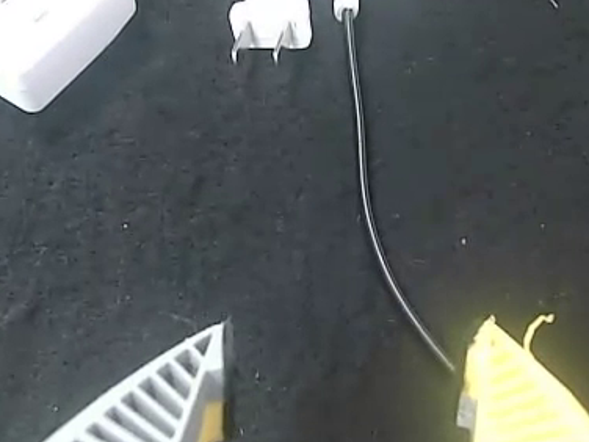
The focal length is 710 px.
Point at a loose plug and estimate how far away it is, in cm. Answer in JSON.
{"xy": [270, 22], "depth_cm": 21.6}
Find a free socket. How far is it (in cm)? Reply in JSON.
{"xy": [41, 16], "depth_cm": 19.5}
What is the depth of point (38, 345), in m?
0.174
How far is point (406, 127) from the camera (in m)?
0.216
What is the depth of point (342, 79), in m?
0.221
